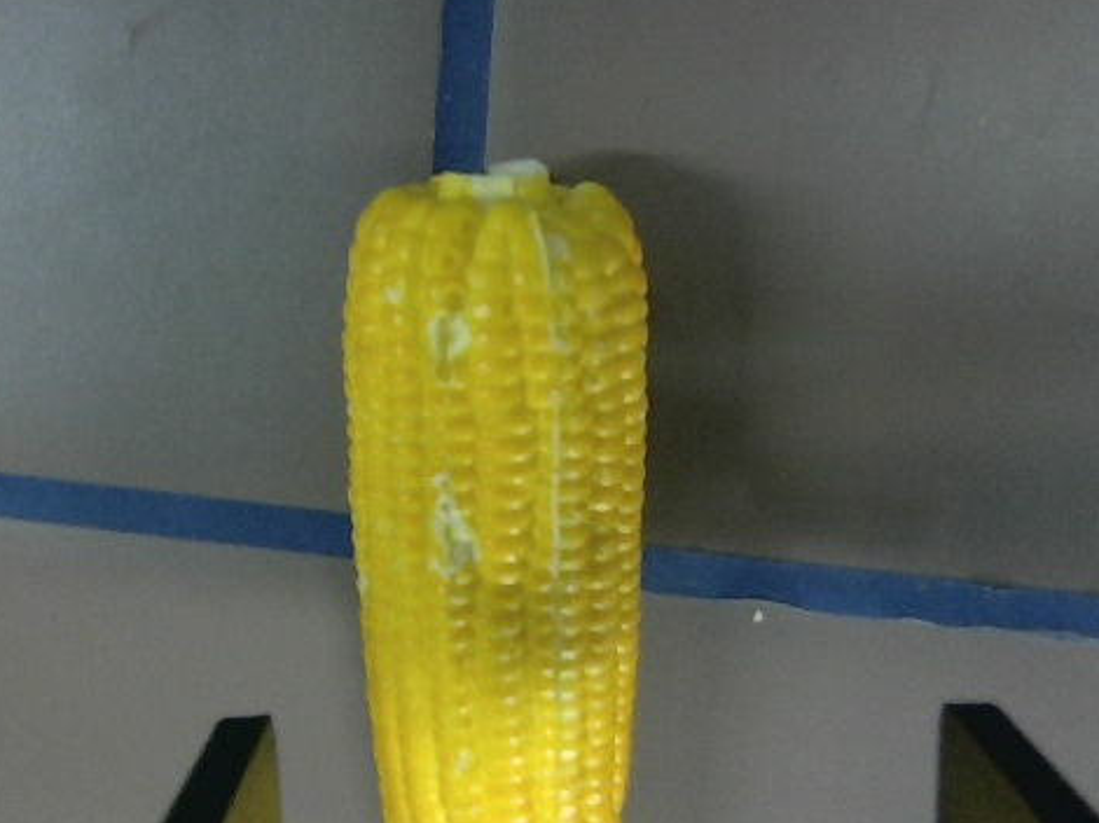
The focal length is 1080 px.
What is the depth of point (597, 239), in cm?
17.1
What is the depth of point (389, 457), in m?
0.174
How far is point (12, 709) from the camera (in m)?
0.242
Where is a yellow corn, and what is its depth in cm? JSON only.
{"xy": [496, 284], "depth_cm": 16.4}
